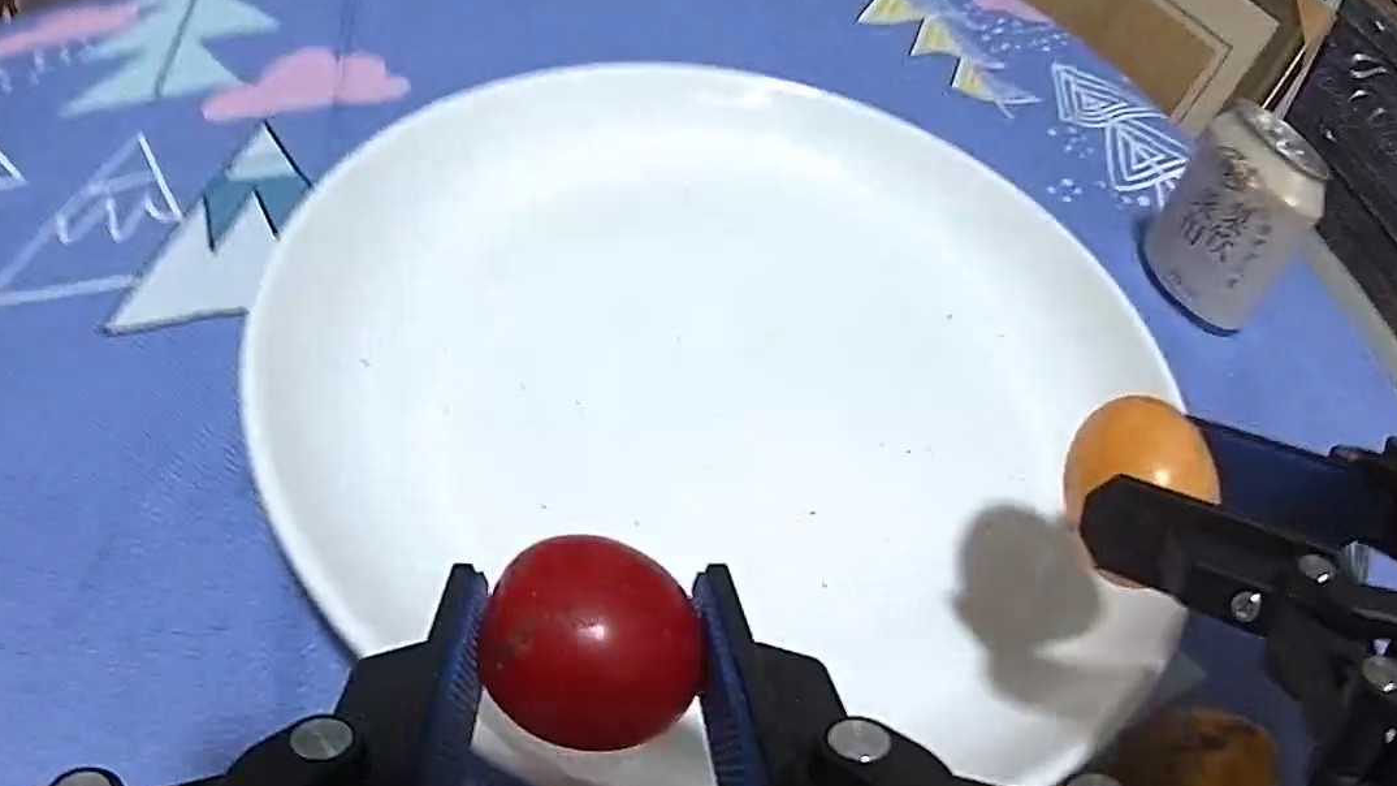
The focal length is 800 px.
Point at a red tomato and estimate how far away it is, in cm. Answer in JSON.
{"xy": [587, 648], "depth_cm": 10.0}
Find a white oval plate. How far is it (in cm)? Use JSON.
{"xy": [753, 325], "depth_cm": 23.2}
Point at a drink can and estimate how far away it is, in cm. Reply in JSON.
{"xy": [1245, 202], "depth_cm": 23.3}
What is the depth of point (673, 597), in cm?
10.9
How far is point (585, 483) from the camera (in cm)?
19.2
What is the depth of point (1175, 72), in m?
0.875
